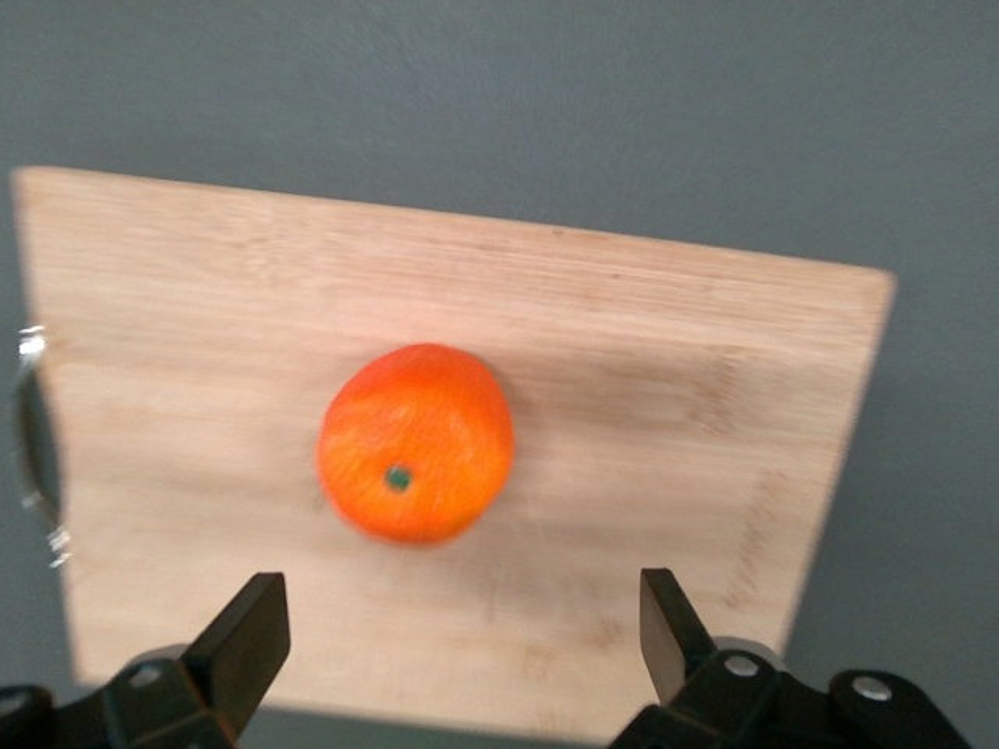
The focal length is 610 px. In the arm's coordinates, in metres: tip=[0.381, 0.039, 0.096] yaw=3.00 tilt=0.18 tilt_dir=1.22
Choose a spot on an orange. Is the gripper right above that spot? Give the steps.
Orange: at (414, 451)
Spot straight below the gripper: (477, 533)
Error right in the picture ≈ -0.018 m
Error up in the picture ≈ 0.033 m
Picture right, in the arm's axes = (cos(yaw), sin(yaw)) = (cos(3.00), sin(3.00)) = (-0.990, 0.141)
Picture up, in the arm's axes = (-sin(yaw), cos(yaw)) = (-0.141, -0.990)
Move = error right * picture right + error up * picture up = -0.018 * (-0.990, 0.141) + 0.033 * (-0.141, -0.990) = (0.013, -0.035) m
Goal = tip + move = (0.381, 0.039) + (0.013, -0.035) = (0.394, 0.004) m
Distance to move = sqrt(0.013^2 + (-0.035)^2) = 0.037 m
Lined up (within 0.02 m)? 0.037 >= 0.02, so no
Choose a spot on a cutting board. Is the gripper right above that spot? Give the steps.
Cutting board: at (684, 381)
Spot straight below the gripper: (477, 533)
Error right in the picture ≈ 0.078 m
Error up in the picture ≈ 0.038 m
Picture right, in the arm's axes = (cos(yaw), sin(yaw)) = (cos(3.00), sin(3.00)) = (-0.990, 0.141)
Picture up, in the arm's axes = (-sin(yaw), cos(yaw)) = (-0.141, -0.990)
Move = error right * picture right + error up * picture up = 0.078 * (-0.990, 0.141) + 0.038 * (-0.141, -0.990) = (-0.083, -0.027) m
Goal = tip + move = (0.381, 0.039) + (-0.083, -0.027) = (0.298, 0.012) m
Distance to move = sqrt((-0.083)^2 + (-0.027)^2) = 0.087 m
Lined up (within 0.02 m)? 0.087 >= 0.02, so no
